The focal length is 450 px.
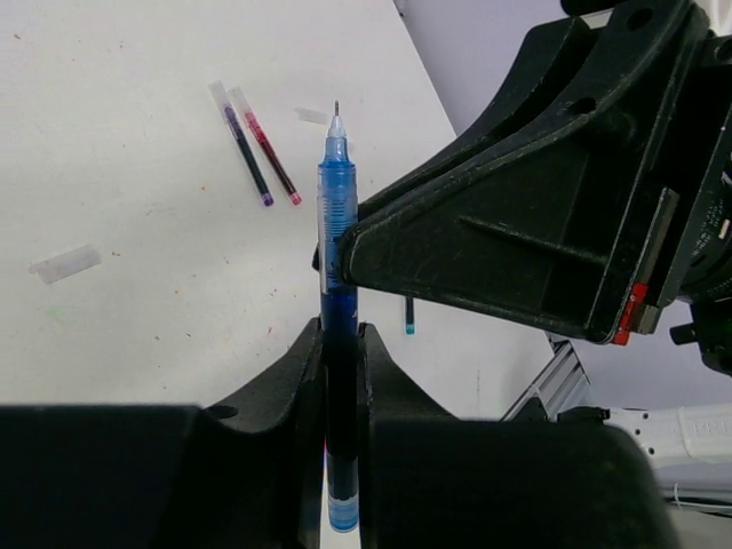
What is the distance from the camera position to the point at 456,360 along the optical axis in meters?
0.602

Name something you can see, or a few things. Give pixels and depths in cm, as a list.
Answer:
- red pen [272,160]: 49.1 cm
- purple pen [247,151]: 47.1 cm

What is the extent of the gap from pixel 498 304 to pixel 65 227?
1.136 feet

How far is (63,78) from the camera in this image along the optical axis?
37.4cm

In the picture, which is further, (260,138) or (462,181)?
(260,138)

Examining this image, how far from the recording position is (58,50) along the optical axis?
378mm

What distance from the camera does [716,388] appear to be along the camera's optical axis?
0.697 metres

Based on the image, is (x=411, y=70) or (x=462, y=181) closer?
(x=462, y=181)

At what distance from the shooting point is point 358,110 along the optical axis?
626 millimetres

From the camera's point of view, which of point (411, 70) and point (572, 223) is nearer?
point (572, 223)

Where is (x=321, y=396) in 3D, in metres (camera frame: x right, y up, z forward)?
(-0.011, -0.032, 0.121)

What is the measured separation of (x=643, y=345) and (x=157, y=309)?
75.3cm

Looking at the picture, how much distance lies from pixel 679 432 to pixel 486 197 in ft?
1.604

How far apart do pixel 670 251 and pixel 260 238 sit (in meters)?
0.380

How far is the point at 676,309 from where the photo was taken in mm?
701

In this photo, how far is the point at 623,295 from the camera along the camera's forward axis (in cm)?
13.0

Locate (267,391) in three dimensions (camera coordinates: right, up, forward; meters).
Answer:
(-0.019, -0.022, 0.087)

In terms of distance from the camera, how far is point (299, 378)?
3.75 inches
